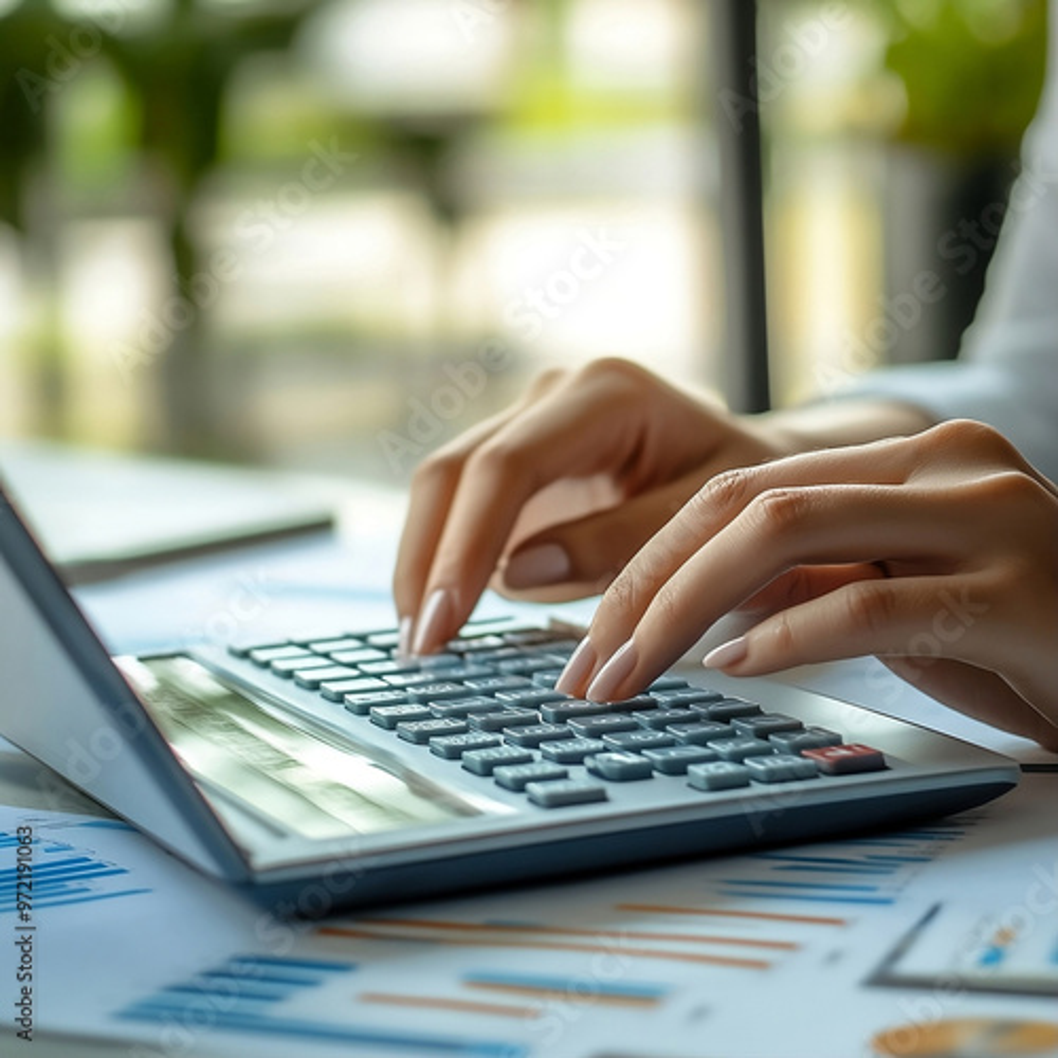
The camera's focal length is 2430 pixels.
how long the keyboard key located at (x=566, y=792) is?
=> 1.5 cm
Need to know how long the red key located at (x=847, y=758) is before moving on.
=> 1.5 cm
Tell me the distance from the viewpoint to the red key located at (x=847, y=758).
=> 46.4 cm
